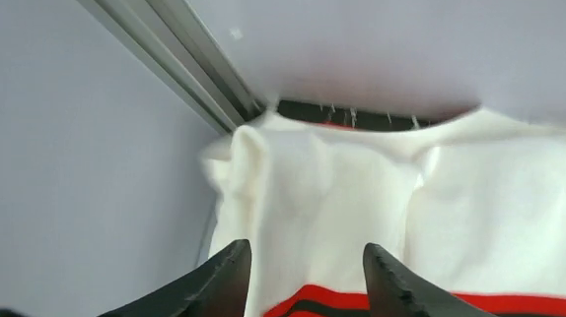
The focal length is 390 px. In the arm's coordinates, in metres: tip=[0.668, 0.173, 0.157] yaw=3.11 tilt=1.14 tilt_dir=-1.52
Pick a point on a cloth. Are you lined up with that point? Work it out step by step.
Cloth: pixel (506, 241)
Spot straight below the gripper: (331, 273)
Gap right in the image ≈ 0.100 m
Gap up in the image ≈ 0.018 m
Image right, in the arm's axes = (cos(yaw), sin(yaw)) = (cos(3.11), sin(3.11)) = (-1.000, 0.032)
Image up, in the arm's axes = (-sin(yaw), cos(yaw)) = (-0.032, -1.000)
Move = gap right × image right + gap up × image up = 0.100 × (-1.000, 0.032) + 0.018 × (-0.032, -1.000) = (-0.101, -0.015) m
Target = tip + move = (0.668, 0.173) + (-0.101, -0.015) = (0.567, 0.158) m
Length of the move = √((-0.101)² + (-0.015)²) = 0.102 m
Lined up (within 0.02 m)? 0.102 ≥ 0.02, so no
